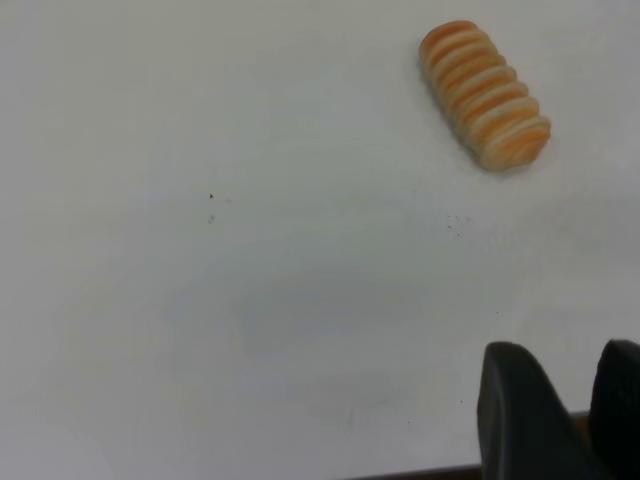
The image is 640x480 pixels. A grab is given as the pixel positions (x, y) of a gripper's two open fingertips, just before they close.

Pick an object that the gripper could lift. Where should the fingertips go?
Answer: [[417, 99], [510, 62]]

